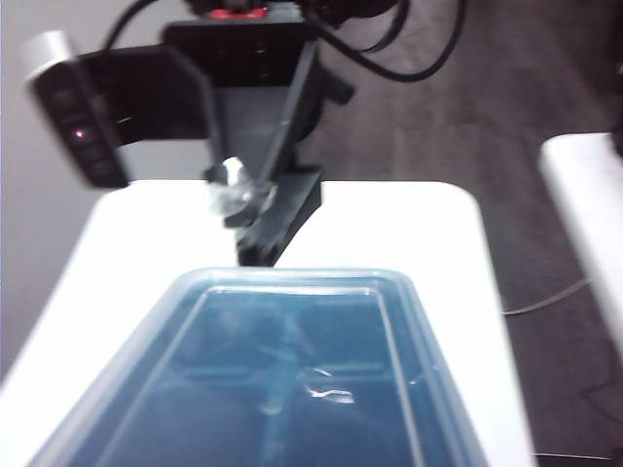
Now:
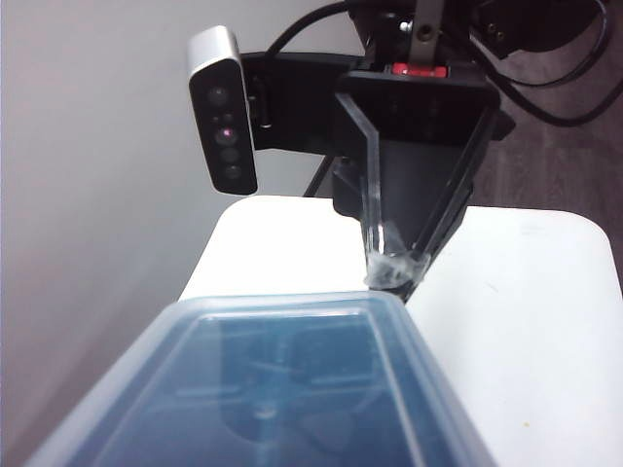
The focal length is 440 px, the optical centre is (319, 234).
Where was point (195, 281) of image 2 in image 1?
[69, 278]
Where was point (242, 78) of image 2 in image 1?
moved
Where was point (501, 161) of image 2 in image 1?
[399, 139]
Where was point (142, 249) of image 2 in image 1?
[18, 249]
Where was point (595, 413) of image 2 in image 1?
[463, 361]
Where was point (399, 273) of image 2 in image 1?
moved
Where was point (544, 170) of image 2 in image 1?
[437, 146]
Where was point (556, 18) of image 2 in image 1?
moved
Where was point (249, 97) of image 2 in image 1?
moved
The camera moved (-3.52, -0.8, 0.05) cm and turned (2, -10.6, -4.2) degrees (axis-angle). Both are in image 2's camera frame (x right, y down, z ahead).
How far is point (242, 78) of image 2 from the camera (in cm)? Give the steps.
In image 1: it moved, so can't triangulate
Depth: about 19.6 cm
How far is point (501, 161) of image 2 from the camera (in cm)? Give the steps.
In image 1: (399, 139)
Lens distortion: small
With the camera's turn undone = (399, 139) rotated by (-2, 10.6, 4.2) degrees = (493, 160)
Shift in x = 493 - 501 = -8 px, too small to triangulate
Depth: about 206.4 cm
